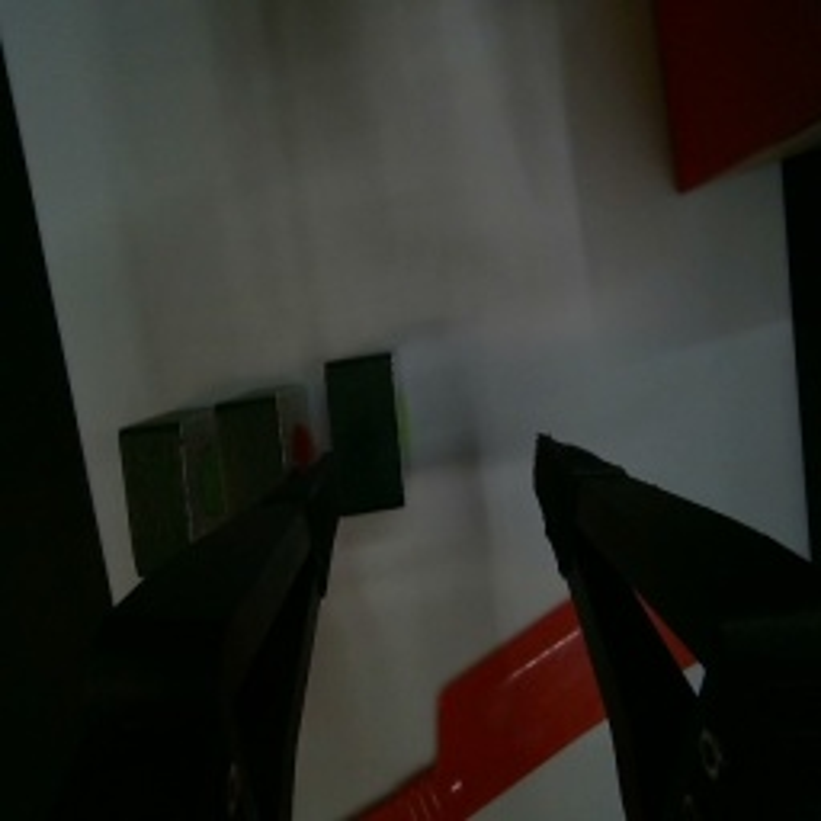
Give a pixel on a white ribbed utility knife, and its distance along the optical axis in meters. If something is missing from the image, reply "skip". skip
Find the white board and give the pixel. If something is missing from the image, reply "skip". (x=485, y=258)
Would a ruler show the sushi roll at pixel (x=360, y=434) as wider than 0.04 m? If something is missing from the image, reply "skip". No
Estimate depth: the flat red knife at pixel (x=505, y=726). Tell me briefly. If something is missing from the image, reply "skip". 0.202 m.
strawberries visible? No
